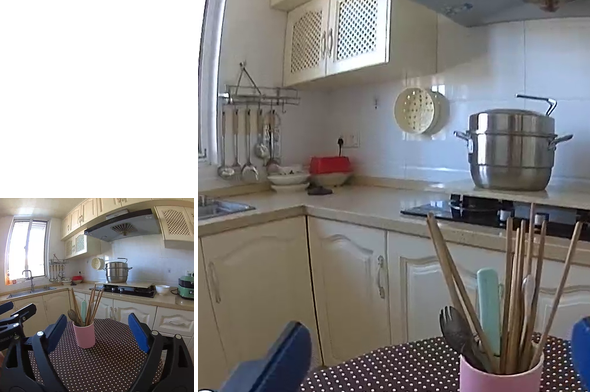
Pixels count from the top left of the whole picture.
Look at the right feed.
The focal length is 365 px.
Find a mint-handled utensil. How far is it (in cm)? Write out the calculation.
Position in the image: (488, 304)
Edges: (487, 267), (491, 349)
Apparent size = √((491 - 487)² + (349 - 267)²) = 82 px
Real size ≈ 8.7 cm
Distance = focal length × real size / apparent size = 365 × 8.7 / 82 = 38.7 cm
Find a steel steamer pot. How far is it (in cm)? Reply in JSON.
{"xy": [511, 150], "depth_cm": 104.5}
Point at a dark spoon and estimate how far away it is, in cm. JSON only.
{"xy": [459, 333], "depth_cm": 33.7}
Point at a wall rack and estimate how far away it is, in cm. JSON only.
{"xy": [259, 98], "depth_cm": 158.5}
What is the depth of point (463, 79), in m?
1.485
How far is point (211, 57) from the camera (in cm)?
137.2
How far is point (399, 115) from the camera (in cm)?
163.9
